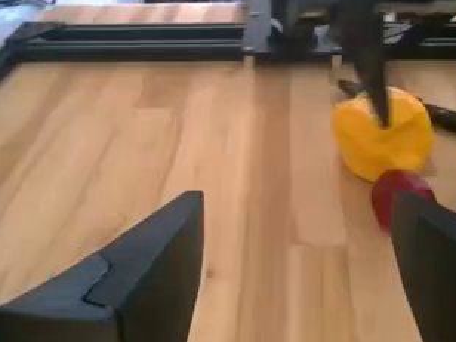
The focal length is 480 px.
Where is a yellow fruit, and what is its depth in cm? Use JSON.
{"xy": [379, 148], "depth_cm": 38.9}
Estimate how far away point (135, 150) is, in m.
0.470
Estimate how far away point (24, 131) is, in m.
0.502
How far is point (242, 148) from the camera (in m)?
0.467
